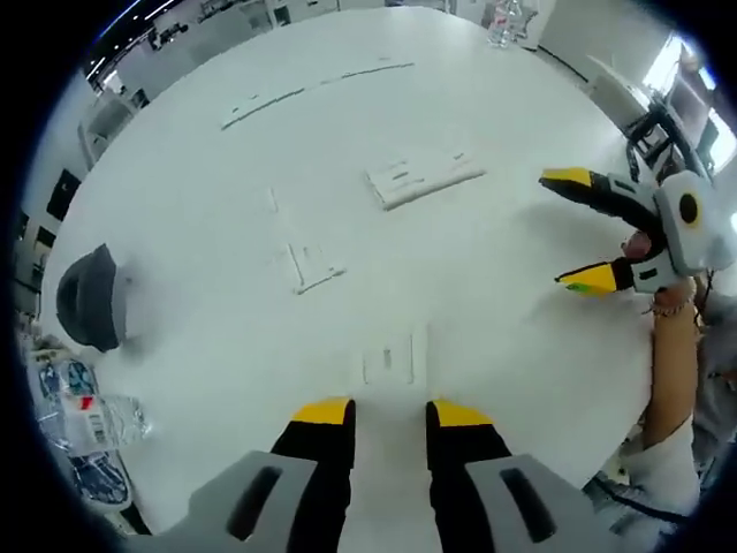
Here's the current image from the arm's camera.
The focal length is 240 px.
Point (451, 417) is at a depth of 3.4 in.
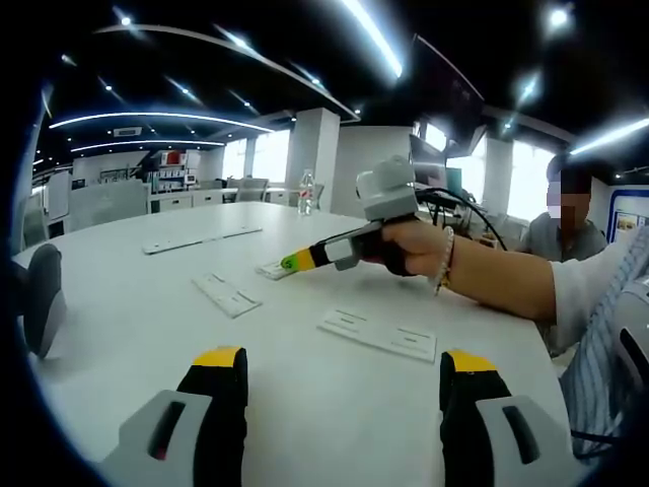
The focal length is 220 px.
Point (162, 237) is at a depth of 14.6 in.
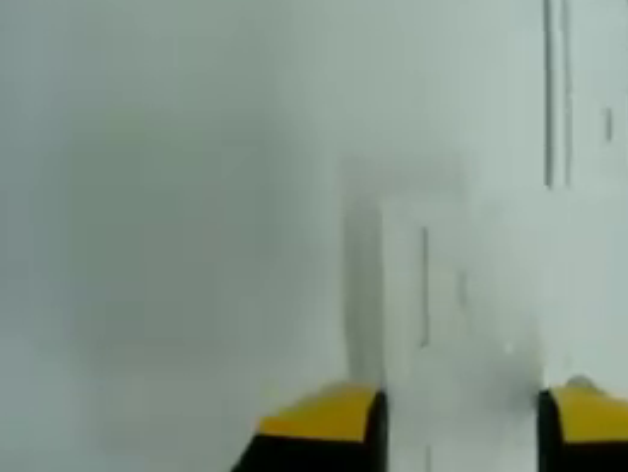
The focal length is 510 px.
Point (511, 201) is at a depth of 6.1 in.
